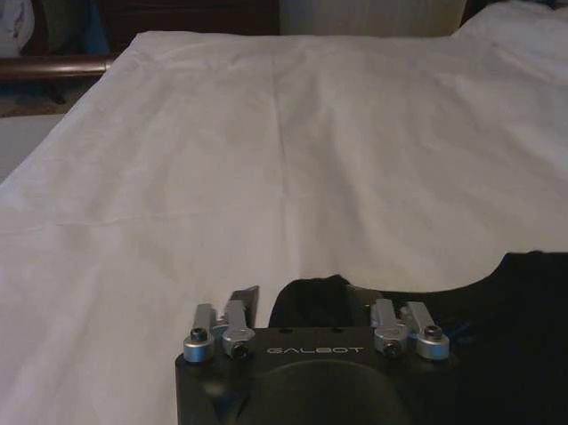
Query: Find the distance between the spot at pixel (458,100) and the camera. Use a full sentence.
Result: From the lens, the spot at pixel (458,100) is about 0.660 m away.
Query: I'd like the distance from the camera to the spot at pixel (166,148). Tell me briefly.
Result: The spot at pixel (166,148) sits 0.523 m from the camera.
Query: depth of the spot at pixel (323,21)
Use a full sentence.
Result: The picture puts the spot at pixel (323,21) at a depth of 2.801 m.
